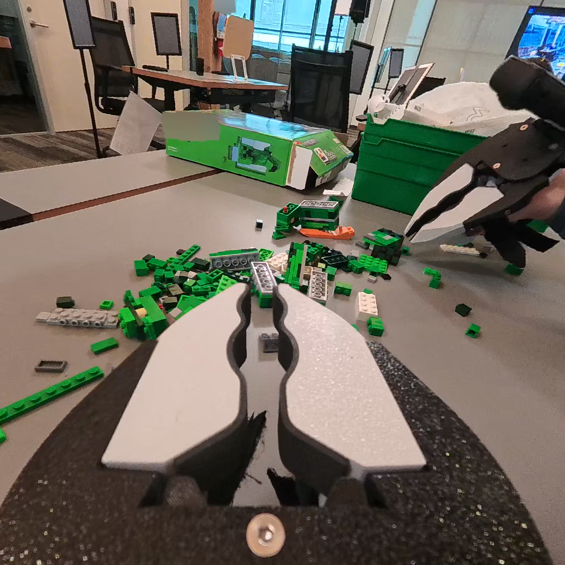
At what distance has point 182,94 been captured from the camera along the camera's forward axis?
504.2 centimetres

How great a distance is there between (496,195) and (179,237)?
330 mm

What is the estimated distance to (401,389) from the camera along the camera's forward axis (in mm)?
80

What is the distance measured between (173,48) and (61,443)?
4.11 metres

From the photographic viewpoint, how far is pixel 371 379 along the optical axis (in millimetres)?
82

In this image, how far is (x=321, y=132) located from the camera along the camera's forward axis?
682 millimetres

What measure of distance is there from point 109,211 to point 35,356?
0.25 m

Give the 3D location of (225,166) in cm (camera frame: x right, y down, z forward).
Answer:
(-10.8, -21.0, 62.0)

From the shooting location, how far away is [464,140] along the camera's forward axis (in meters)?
0.49

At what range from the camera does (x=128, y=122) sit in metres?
2.52

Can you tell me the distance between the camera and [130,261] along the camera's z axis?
313 mm

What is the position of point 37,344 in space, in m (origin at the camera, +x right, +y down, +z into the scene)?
(-0.167, 0.043, 0.205)

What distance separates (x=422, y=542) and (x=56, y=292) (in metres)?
0.29

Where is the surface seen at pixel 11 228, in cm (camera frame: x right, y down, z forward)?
(-28.4, -5.4, 32.6)

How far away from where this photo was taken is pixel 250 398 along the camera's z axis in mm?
199

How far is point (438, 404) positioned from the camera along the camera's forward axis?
0.250 feet

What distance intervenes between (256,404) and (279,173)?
1.536 ft
